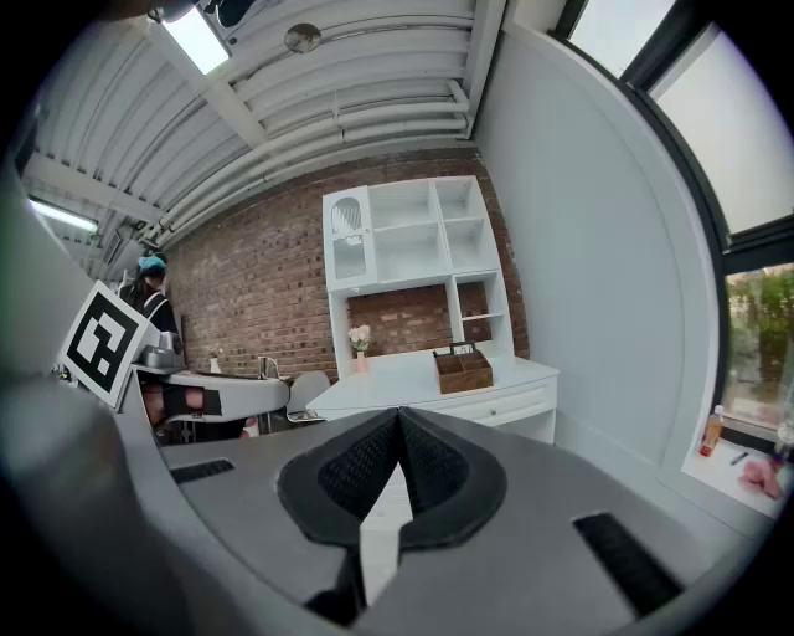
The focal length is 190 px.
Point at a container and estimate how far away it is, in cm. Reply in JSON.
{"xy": [463, 369], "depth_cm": 66.1}
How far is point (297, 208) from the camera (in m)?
1.425
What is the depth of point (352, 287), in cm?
102.1
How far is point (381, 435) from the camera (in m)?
0.085
